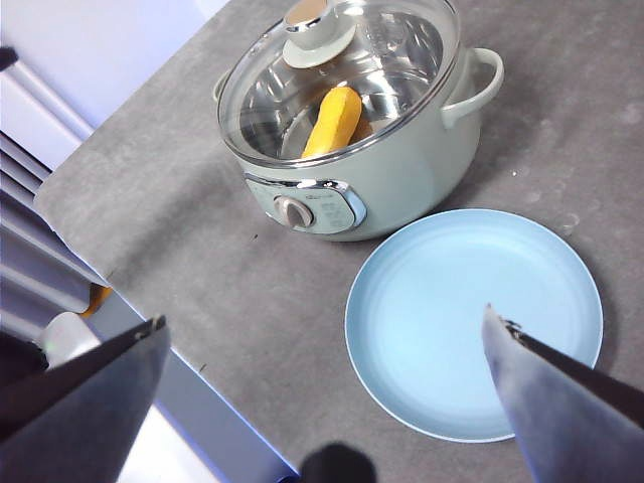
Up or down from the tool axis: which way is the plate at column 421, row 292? down
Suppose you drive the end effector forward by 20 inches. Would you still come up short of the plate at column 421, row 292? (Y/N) N.
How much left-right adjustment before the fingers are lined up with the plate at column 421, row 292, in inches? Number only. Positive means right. 3.3
